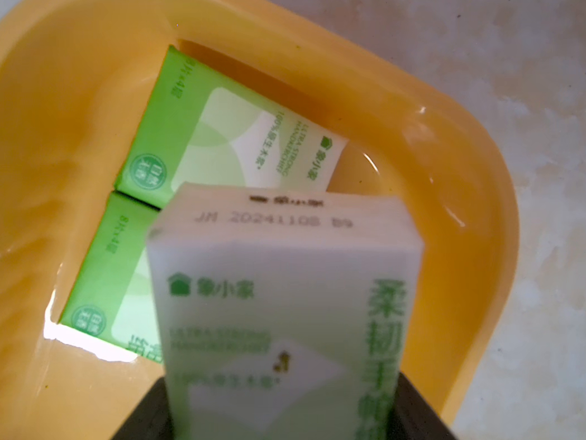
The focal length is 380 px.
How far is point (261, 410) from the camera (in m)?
0.081
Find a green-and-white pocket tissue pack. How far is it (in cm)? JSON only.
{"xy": [236, 275], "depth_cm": 7.2}
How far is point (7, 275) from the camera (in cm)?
13.8
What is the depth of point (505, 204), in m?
0.122
